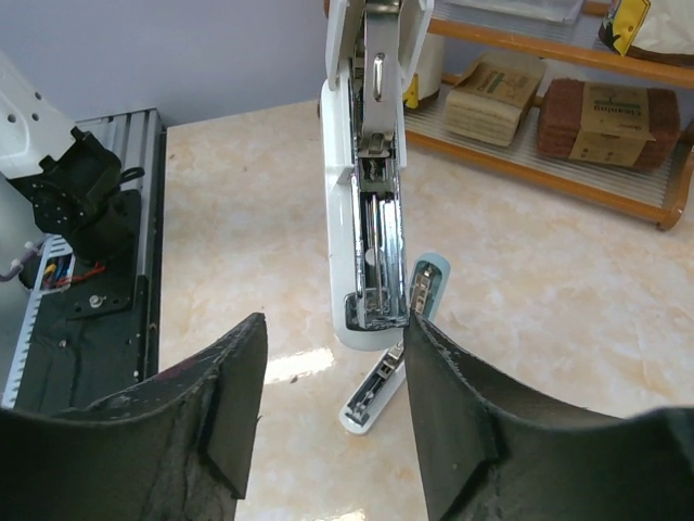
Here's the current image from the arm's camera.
pixel (329,504) camera range = 343 mm
pixel (362,244) camera range = 140 mm
pixel (614,401) camera range = 381 mm
pixel (531,256) camera range = 485 mm
pixel (335,255) camera range = 152 mm
pixel (551,307) camera range = 444 mm
